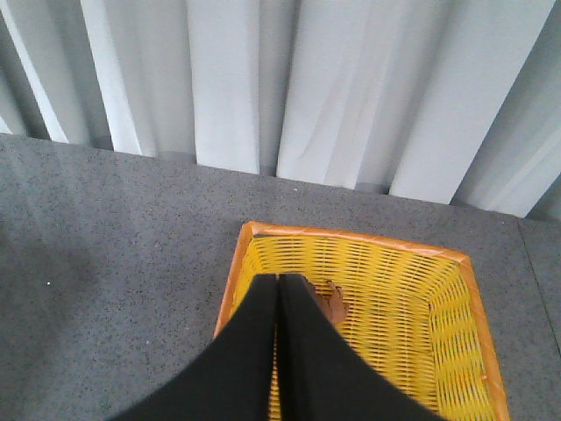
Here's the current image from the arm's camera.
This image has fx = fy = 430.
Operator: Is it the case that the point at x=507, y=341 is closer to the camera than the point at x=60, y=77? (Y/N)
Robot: Y
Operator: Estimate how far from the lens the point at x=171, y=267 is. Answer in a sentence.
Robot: The camera sees the point at x=171, y=267 at a depth of 55.0cm.
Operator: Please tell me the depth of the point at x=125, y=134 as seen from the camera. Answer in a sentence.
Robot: Along the camera's viewing axis, the point at x=125, y=134 is 67.8cm out.
